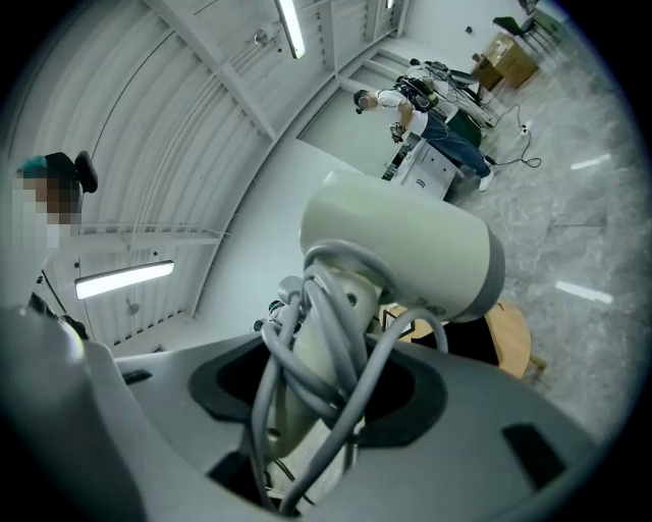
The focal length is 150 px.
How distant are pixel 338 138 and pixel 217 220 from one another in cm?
230.7

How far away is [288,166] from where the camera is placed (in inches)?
81.16

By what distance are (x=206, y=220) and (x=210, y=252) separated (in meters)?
0.539

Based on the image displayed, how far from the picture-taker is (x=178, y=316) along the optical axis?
7.367 ft

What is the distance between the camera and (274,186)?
2.116m

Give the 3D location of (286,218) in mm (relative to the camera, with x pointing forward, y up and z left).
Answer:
(2160, 603, 460)

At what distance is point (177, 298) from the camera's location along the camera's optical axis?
2.101 m

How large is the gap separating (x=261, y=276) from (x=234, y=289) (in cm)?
56.6

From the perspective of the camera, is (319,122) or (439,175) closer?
(439,175)

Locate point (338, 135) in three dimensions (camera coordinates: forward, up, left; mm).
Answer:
(2063, 2007, -321)

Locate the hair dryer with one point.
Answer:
[408, 255]

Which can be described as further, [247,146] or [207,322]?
[207,322]

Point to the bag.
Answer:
(472, 342)

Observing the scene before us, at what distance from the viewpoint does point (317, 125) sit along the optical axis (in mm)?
2076

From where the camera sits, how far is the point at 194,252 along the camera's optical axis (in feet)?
6.619

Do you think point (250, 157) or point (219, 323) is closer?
point (250, 157)

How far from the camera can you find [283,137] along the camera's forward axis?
201.1 cm

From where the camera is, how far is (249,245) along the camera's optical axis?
89.17 inches

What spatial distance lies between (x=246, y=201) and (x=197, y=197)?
74.9 centimetres
